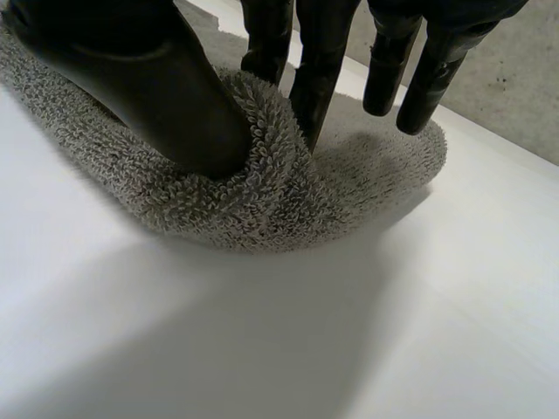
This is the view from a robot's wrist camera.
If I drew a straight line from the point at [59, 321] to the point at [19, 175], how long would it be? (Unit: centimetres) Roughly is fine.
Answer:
13 cm
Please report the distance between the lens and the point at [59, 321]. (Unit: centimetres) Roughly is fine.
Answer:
20 cm
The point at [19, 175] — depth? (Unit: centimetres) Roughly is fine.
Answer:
26 cm
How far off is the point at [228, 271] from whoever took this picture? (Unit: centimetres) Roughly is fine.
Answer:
25 cm
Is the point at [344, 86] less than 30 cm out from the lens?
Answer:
No
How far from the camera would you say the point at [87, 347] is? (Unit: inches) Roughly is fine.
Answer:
8 in
